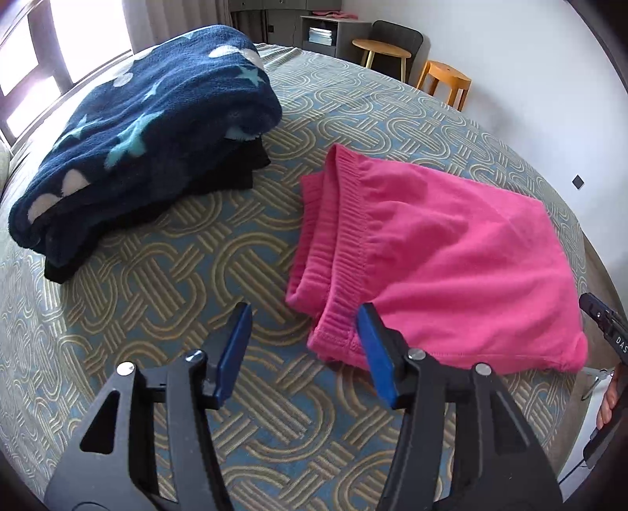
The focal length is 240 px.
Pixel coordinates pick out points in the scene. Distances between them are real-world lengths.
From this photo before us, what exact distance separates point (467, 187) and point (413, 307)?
138 mm

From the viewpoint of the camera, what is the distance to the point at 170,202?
0.20 meters

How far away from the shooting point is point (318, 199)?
16.9 cm

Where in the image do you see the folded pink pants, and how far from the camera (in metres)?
[440,267], 0.145 metres

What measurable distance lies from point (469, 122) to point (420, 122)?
0.386ft

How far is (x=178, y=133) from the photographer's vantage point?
5.29 inches

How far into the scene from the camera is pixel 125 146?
4.73 inches

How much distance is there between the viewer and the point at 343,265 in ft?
0.45

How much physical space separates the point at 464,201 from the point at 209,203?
0.743 feet

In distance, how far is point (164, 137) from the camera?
0.13m

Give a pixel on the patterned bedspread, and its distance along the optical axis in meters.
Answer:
(165,275), 0.169 meters

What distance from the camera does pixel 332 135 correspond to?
24.4 cm

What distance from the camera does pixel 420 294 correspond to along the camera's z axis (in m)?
0.13

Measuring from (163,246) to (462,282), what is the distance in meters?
0.23

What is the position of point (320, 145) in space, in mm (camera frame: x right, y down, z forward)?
(16, -108, 235)

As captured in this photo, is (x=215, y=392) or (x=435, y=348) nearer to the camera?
(x=215, y=392)

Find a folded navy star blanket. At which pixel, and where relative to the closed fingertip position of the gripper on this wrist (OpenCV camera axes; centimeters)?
(137, 130), offset (-11.4, -11.6, -1.0)

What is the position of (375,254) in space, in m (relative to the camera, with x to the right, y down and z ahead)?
(0.042, 0.004, 0.142)

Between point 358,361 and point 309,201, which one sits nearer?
point 358,361

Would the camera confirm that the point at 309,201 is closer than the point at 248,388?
No
